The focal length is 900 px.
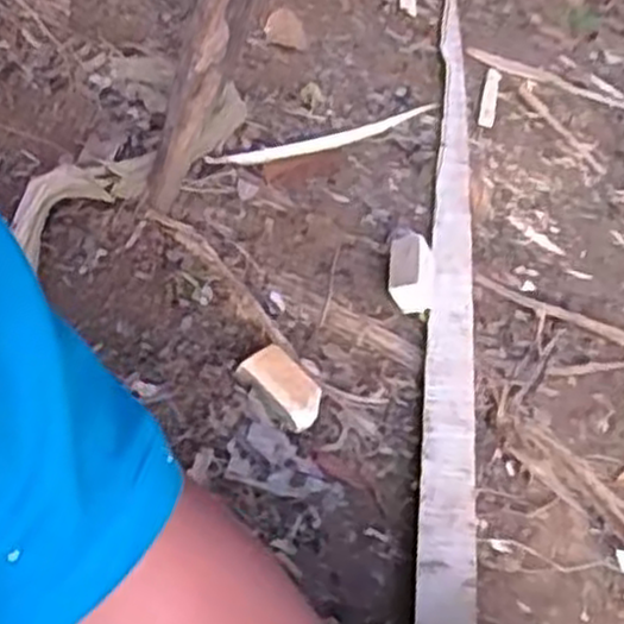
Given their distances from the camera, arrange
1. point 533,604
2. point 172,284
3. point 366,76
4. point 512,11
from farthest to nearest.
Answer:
point 512,11, point 366,76, point 172,284, point 533,604

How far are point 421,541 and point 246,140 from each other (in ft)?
1.804

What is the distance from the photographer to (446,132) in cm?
131.2

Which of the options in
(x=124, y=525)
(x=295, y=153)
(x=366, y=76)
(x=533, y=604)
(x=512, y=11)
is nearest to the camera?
(x=124, y=525)

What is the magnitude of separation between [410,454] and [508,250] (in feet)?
1.318

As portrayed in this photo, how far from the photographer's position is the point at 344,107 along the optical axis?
132.2 cm

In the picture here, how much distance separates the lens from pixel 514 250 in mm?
1194

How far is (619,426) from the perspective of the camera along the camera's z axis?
3.334 feet

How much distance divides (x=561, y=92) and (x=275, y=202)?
0.890 metres

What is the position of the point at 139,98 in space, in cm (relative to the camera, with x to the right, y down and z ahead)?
(-20.2, -25.0, 103.5)

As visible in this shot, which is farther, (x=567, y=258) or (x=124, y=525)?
(x=567, y=258)

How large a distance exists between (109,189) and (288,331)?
241mm

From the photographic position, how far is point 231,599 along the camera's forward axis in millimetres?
306

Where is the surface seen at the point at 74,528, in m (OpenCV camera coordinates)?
(-0.076, 0.068, 0.289)

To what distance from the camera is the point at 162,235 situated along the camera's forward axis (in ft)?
3.116

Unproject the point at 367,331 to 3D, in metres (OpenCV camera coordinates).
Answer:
(0.061, 0.020, 0.992)

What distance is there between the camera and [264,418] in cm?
85.5

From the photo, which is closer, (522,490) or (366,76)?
(522,490)

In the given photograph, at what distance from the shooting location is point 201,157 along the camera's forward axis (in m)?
1.037

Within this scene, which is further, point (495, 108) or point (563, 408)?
point (495, 108)

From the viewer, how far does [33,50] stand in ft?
3.373

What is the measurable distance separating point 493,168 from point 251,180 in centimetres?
44.5

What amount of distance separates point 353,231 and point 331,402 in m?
0.266
